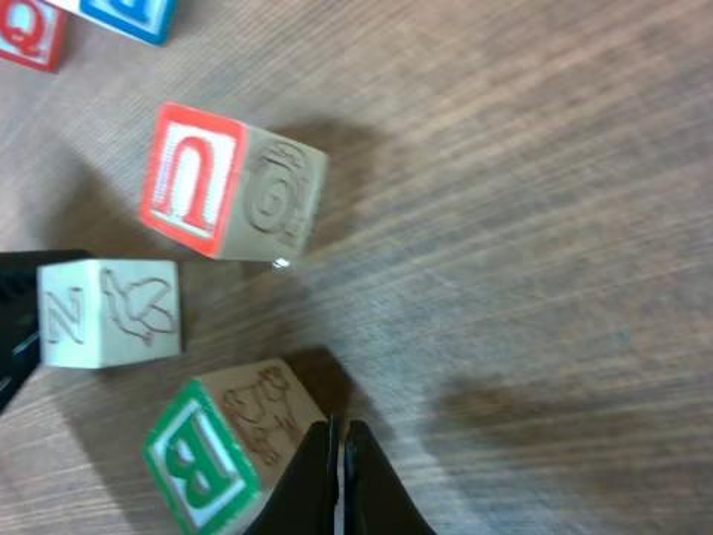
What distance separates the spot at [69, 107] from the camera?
Close to 190 millimeters.
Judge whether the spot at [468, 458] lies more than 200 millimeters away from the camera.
No.
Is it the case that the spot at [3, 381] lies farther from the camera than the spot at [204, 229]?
Yes.
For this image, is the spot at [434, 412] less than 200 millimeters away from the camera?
Yes.
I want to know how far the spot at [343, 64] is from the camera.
Roughly 122 millimeters.
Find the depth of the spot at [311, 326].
The camera is 127 millimeters from the spot at [311, 326].
